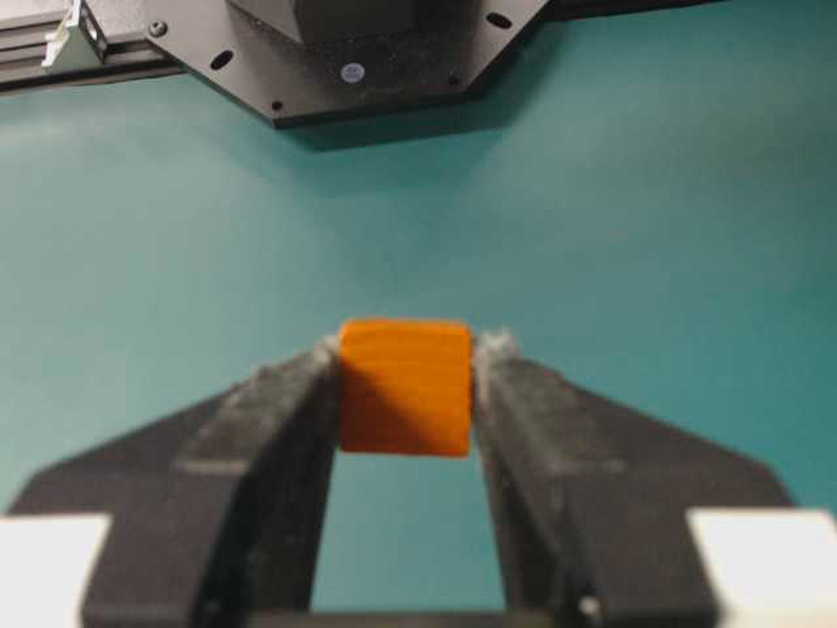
- object width the block: 1 in.
- range to the block: 6 in.
